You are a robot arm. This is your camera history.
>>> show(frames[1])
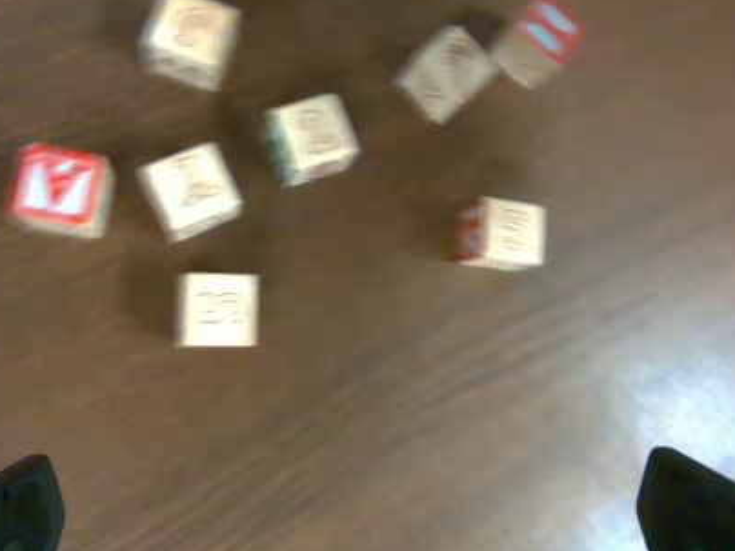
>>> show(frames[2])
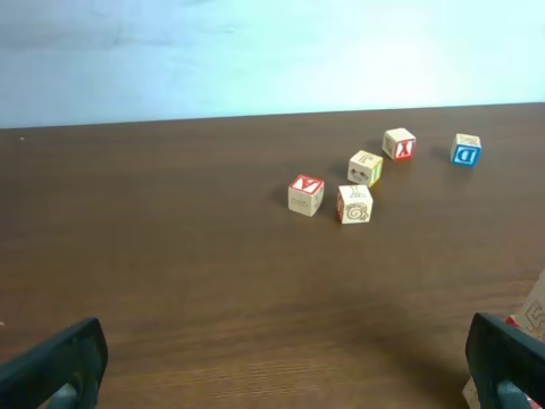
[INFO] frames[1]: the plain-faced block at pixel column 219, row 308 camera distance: 24.8 centimeters
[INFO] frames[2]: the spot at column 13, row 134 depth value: 57.6 centimeters
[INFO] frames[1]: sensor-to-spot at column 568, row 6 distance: 35.4 centimeters
